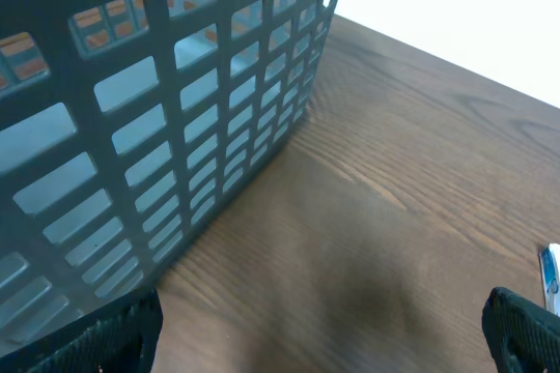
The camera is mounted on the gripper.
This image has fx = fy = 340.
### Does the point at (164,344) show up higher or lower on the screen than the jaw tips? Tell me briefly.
In the picture, the point at (164,344) appears lower than the jaw tips.

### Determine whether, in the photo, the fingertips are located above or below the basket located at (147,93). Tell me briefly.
In the photo, the fingertips are below the basket located at (147,93).

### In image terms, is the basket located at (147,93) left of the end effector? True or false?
True.

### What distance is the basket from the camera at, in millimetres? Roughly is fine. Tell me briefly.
About 132mm from the camera.

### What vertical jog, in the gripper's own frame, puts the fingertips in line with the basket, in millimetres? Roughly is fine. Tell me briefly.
47mm up in the wrist view.

